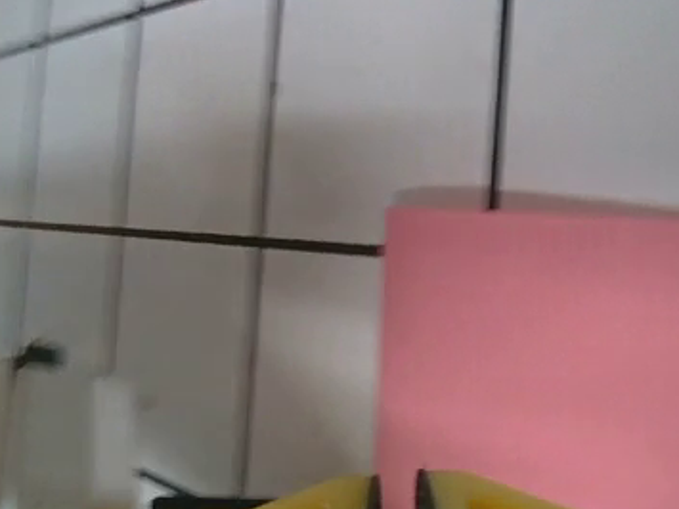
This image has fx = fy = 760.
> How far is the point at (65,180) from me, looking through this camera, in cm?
around 38.9 centimeters
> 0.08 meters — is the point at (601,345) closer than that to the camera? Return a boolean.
false
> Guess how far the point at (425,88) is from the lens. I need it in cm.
around 22.6 centimeters
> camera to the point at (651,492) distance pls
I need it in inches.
around 6.8 inches
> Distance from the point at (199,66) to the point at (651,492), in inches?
around 9.1 inches
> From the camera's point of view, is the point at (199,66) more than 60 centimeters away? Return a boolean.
false
